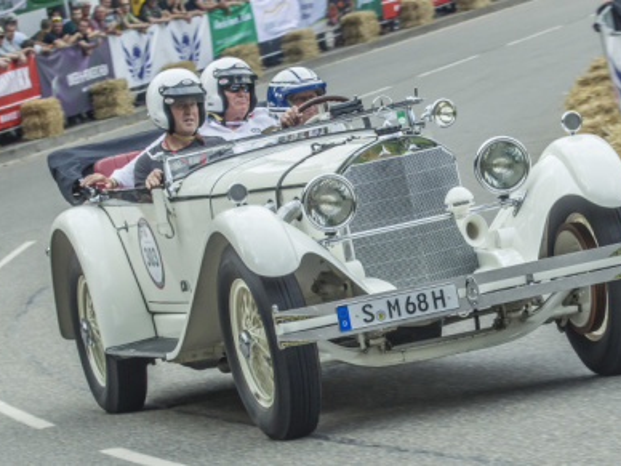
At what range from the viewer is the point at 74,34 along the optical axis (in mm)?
26416

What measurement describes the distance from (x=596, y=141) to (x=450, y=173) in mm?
708

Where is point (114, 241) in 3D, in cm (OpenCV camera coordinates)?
(-109, 4, 893)

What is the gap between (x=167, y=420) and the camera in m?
8.55

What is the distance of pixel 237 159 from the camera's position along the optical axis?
26.9 feet

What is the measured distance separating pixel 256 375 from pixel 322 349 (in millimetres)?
389

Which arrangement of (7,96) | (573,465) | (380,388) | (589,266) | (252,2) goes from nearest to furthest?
1. (573,465)
2. (589,266)
3. (380,388)
4. (7,96)
5. (252,2)

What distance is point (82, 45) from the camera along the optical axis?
26252 mm

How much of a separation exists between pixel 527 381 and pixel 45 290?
7.06 meters

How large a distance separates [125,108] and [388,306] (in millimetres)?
20396

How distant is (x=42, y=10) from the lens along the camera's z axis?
105 feet

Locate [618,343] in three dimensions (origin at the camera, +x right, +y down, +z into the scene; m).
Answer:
(1.40, 0.50, 7.18)

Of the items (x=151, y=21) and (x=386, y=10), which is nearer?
(x=151, y=21)

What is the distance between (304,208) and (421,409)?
118 cm

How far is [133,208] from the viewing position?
874 centimetres

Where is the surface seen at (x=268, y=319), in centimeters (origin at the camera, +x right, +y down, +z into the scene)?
(-18, 37, 674)

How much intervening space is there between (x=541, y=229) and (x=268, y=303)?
1.44 metres

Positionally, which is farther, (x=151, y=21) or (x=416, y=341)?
(x=151, y=21)

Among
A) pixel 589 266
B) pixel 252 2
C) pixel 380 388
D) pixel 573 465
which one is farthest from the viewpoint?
pixel 252 2

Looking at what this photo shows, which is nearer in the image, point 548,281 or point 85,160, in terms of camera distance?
point 548,281

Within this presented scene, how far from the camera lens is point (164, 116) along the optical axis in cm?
886

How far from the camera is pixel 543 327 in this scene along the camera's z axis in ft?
30.9

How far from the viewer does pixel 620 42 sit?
14197 mm
